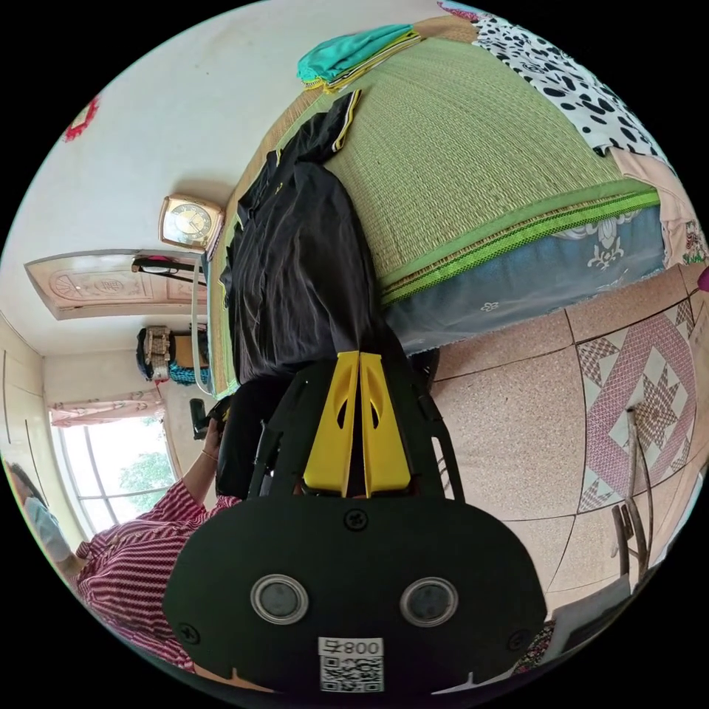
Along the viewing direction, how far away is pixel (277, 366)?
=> 357 mm
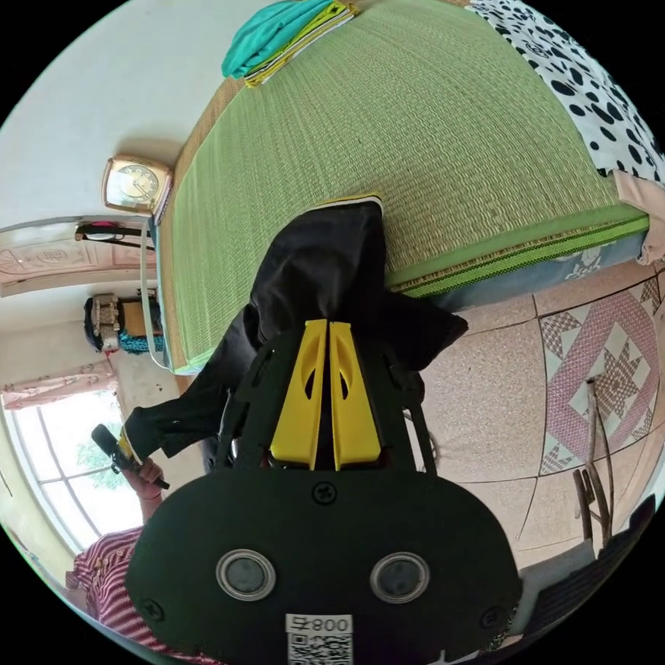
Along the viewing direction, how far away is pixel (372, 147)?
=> 179 mm
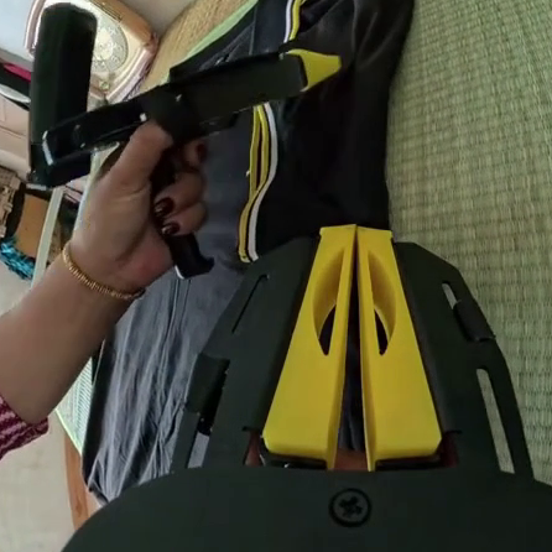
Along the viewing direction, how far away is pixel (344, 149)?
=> 185 mm
